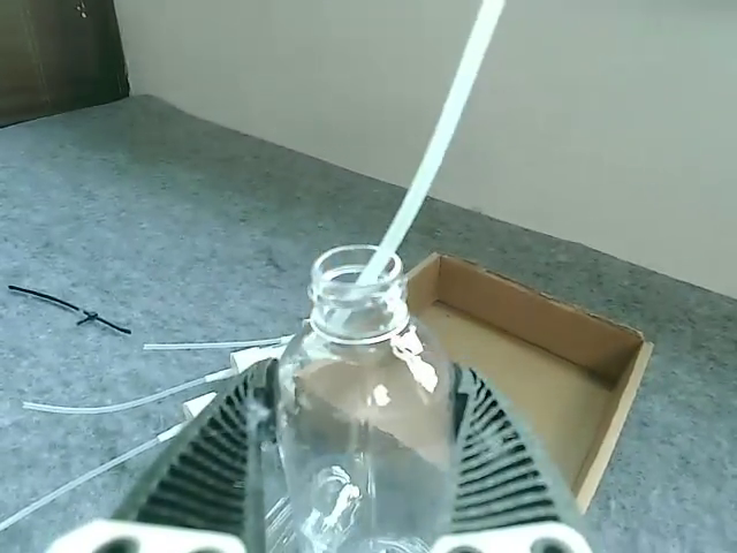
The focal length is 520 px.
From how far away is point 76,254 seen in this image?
1.352 feet

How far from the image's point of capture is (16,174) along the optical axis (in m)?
0.512

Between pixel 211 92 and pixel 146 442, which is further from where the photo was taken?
pixel 211 92

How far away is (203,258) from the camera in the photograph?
0.420 metres

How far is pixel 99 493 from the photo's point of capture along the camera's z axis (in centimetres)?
25.4

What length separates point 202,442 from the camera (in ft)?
0.306

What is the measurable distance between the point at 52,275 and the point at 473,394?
38.4 centimetres

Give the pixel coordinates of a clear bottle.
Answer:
(363, 427)

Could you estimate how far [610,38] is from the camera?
39.2 cm

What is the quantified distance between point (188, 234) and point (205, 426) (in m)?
0.381

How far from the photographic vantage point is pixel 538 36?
0.419m

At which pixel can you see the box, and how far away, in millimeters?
[553, 369], 345 millimeters

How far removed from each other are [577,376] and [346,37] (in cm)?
38.1

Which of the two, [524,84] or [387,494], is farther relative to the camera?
[524,84]

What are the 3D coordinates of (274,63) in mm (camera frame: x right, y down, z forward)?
(-117, -234, 571)

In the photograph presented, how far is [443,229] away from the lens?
486 millimetres

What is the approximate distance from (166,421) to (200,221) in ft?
0.727

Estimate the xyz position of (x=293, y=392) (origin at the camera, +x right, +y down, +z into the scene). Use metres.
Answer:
(-0.019, 0.024, 0.110)

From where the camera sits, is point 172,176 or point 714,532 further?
point 172,176

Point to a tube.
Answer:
(437,143)
